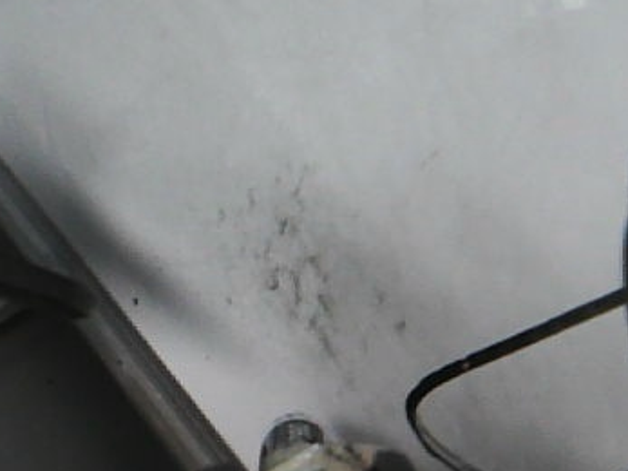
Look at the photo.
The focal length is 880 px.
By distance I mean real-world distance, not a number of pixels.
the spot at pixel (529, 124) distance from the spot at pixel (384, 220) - 1.7 inches.
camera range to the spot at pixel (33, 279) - 6.5 inches.
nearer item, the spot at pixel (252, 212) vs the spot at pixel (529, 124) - The spot at pixel (529, 124).
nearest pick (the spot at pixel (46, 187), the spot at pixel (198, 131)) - The spot at pixel (198, 131).
